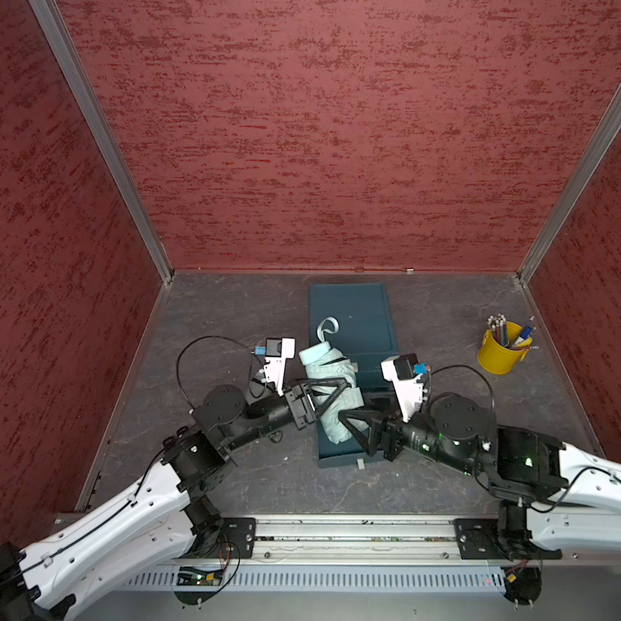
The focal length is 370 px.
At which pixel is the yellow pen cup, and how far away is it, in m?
(513, 330), 0.977 m
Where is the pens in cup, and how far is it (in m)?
(498, 323), 0.894 m
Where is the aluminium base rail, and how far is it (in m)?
(226, 538), 0.749 m
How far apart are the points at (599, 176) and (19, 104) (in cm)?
126.3
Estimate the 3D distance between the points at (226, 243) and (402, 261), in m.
0.573
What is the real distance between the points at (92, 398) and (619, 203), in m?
1.322
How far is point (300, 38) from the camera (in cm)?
75.3
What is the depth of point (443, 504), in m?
0.803
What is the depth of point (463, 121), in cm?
88.4
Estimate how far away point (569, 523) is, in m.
0.590
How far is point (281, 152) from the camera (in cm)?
94.6
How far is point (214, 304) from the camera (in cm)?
114.9
